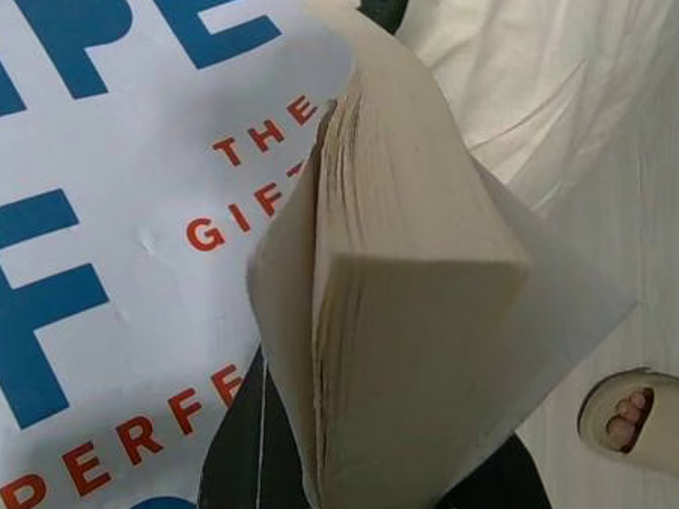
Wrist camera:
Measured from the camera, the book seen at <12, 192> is 0.11 m away.
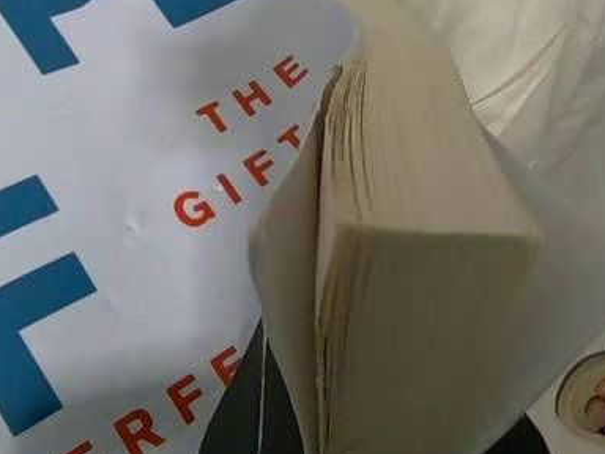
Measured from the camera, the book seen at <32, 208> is 0.11 m away.
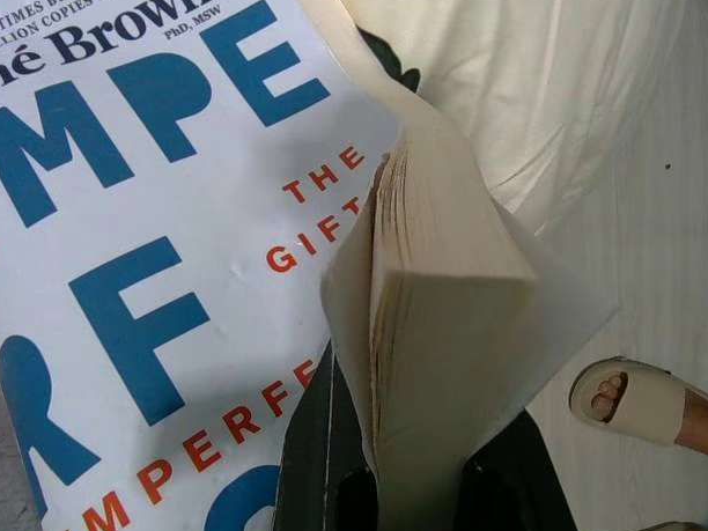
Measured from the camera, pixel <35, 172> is 0.12 m away.
